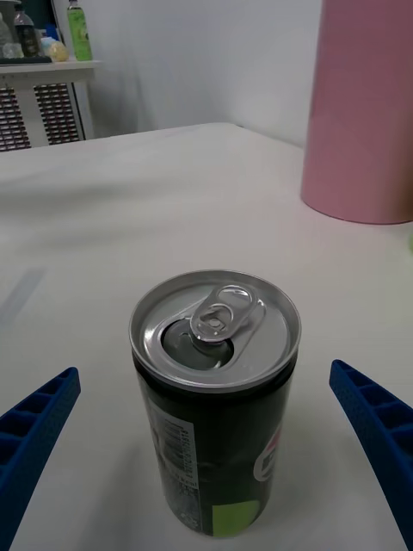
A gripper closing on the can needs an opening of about 0.046 m.
